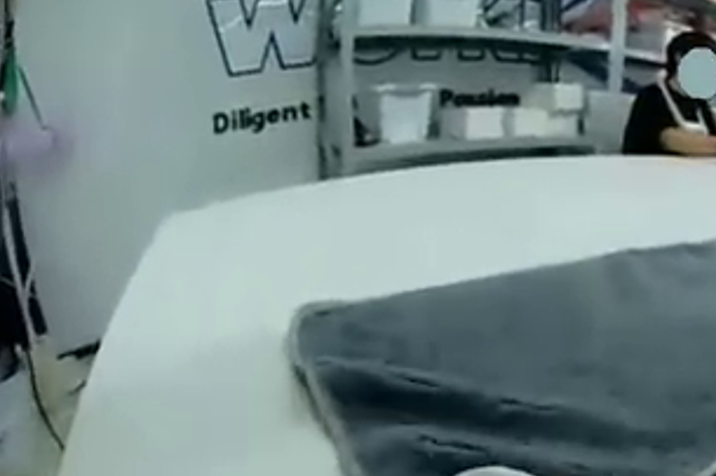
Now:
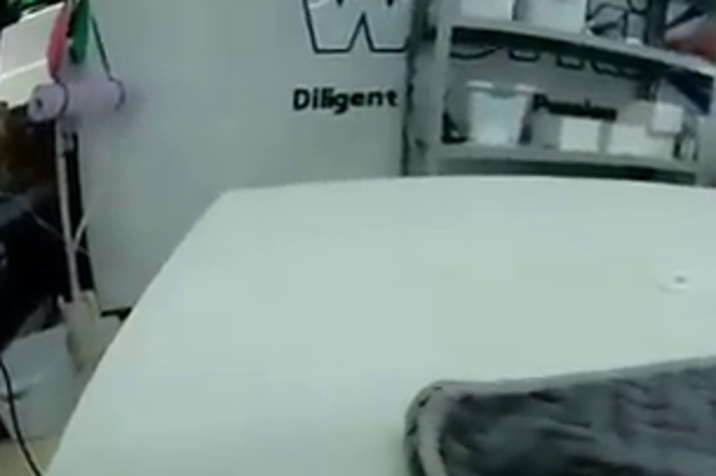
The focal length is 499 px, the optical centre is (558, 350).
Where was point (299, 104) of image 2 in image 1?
[219, 127]
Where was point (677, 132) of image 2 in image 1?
[579, 109]
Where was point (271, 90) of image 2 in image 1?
[192, 117]
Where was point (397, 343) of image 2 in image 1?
[318, 287]
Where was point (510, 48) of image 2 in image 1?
[412, 48]
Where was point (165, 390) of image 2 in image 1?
[162, 336]
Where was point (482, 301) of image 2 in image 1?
[377, 256]
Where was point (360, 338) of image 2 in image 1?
[292, 288]
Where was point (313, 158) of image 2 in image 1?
[237, 177]
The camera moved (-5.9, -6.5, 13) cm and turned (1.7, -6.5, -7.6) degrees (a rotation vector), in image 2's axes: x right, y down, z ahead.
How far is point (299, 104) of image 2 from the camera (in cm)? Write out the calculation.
In image 1: (219, 127)
Lens distortion: too large to triangulate
Estimated depth ~ 198.7 cm
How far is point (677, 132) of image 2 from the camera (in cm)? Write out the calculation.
In image 1: (579, 109)
Lens distortion: too large to triangulate
Estimated depth ~ 249.8 cm
